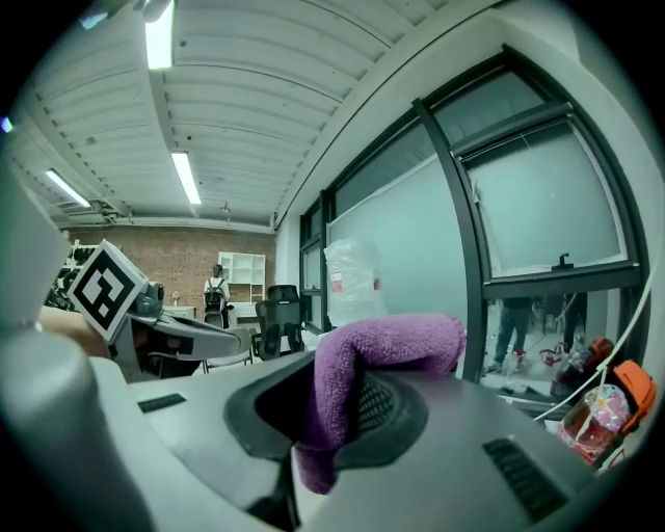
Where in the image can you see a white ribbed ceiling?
(240,105)

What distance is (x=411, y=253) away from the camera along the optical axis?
1081 millimetres

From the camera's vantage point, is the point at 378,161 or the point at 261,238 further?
the point at 261,238

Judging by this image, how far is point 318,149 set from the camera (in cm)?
160.3

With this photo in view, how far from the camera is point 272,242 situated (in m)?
3.588

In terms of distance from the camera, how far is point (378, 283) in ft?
2.409

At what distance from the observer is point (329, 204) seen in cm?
220.9

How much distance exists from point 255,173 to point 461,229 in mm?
2636

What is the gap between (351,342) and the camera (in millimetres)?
75

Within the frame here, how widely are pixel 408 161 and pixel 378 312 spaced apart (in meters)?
1.268

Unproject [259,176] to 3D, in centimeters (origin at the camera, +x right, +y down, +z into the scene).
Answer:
(-115.8, -150.5, 210.8)

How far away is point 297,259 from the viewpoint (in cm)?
285.5

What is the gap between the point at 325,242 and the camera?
2114mm

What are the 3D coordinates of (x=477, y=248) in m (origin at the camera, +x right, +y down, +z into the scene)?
(0.748, -0.121, 0.644)

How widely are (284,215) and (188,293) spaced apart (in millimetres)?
2620

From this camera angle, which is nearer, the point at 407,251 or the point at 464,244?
the point at 464,244

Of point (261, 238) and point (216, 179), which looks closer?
point (216, 179)

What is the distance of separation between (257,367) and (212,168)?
2855 millimetres
